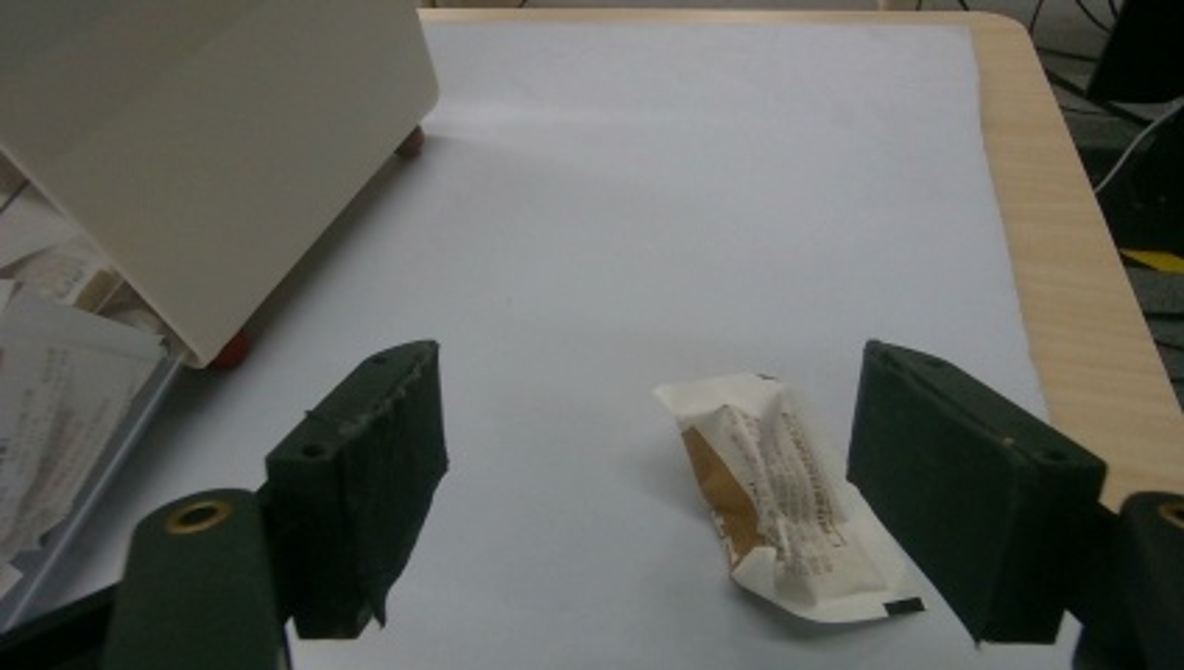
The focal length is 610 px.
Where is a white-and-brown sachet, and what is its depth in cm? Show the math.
Pixel: (780, 495)
Edges: (721, 377), (842, 620)
Size in the image = sqrt((842 - 721)**2 + (620 - 377)**2) = 271 px
True size ~ 5.9 cm
Depth = focal length * true size / size in the image = 610 * 5.9 / 271 = 13.3 cm
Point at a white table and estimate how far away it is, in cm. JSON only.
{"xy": [699, 210], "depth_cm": 23.0}
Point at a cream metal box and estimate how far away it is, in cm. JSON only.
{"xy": [210, 154], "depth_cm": 16.6}
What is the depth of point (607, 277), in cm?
21.0
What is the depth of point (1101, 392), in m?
0.183
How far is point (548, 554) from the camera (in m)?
0.150
